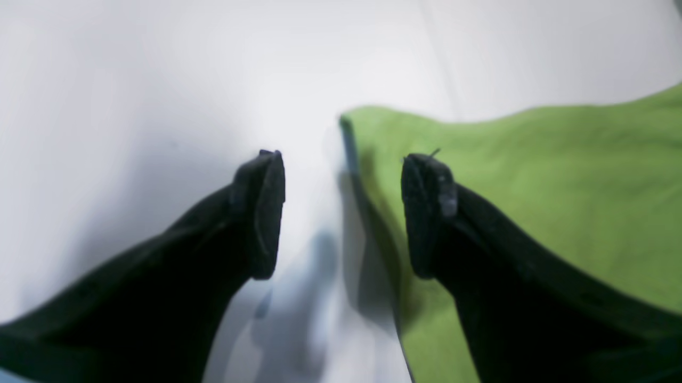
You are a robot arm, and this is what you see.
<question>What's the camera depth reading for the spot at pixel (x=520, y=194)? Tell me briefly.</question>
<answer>7.2 in from the camera.</answer>
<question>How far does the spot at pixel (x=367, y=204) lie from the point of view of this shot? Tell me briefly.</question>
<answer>Somewhere near 6.3 in.</answer>
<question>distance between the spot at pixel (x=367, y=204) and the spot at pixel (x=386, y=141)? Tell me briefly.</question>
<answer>Close to 1.4 in.</answer>
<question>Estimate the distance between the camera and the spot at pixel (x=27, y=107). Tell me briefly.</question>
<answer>Estimated at 5.1 in.</answer>
